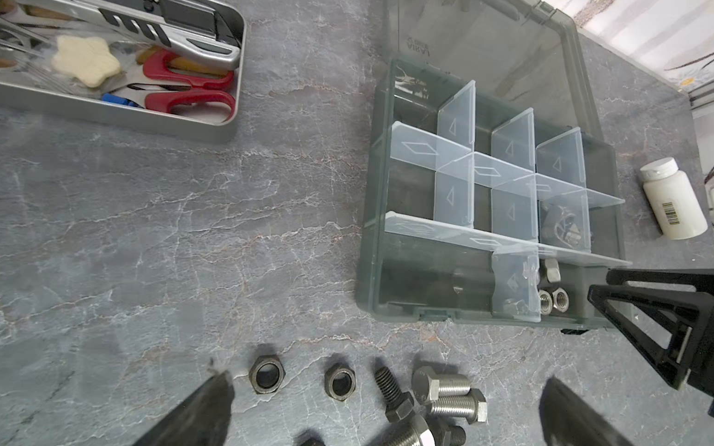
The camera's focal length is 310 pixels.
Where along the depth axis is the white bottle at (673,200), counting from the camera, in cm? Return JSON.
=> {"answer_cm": 39.9}
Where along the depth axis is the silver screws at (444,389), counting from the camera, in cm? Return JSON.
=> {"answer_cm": 25.0}
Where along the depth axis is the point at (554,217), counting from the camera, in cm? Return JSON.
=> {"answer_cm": 32.2}
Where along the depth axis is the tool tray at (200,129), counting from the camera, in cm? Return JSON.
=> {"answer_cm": 21.2}
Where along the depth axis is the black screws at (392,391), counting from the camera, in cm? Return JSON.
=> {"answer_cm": 23.6}
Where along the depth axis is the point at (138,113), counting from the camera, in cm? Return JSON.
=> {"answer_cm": 19.6}
